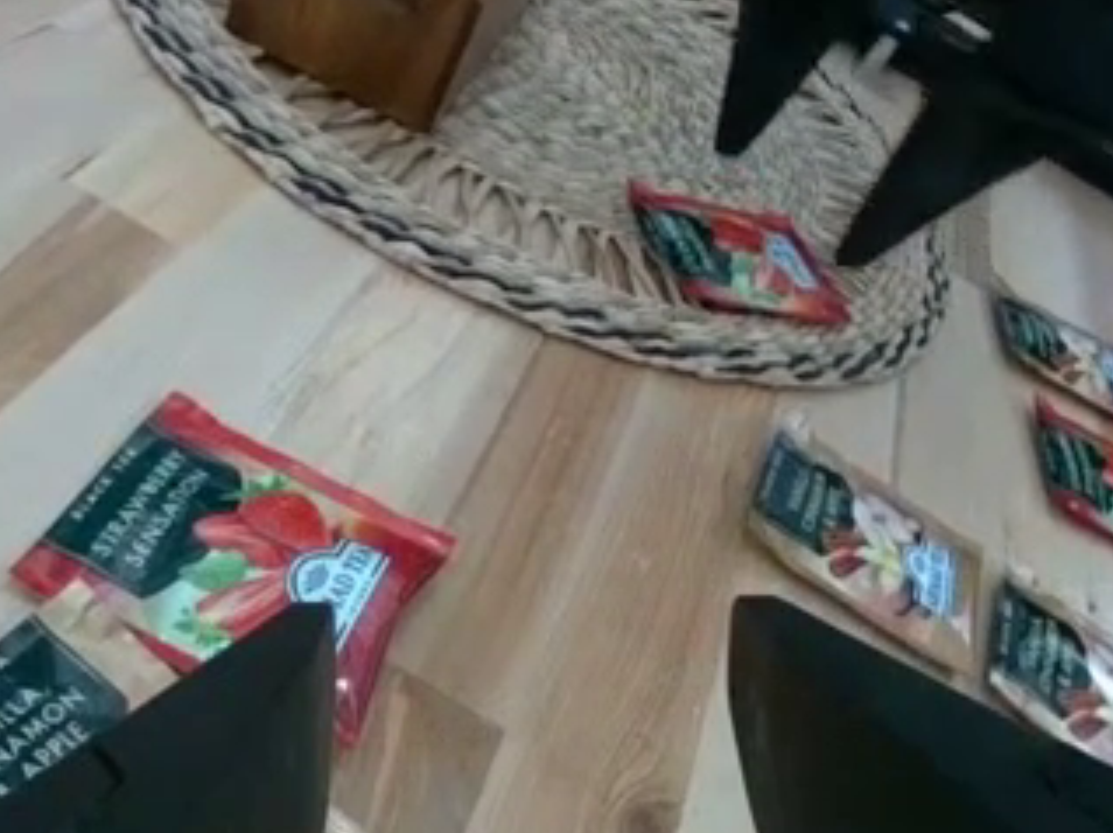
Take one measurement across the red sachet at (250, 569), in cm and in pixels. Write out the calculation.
Real size ≈ 7.3 cm
Endpoints: (88, 485), (386, 641)
Apparent size = √((386 - 88)² + (641 - 485)²) = 336 px
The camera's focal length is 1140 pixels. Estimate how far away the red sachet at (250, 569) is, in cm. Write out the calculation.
Distance = focal length × real size / apparent size = 1140 × 7.3 / 336 = 24.8 cm
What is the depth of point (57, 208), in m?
0.303
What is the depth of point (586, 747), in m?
0.254
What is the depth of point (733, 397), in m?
0.368
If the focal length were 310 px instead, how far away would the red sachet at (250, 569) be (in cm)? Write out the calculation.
Distance = focal length × real size / apparent size = 310 × 7.3 / 336 = 6.7 cm
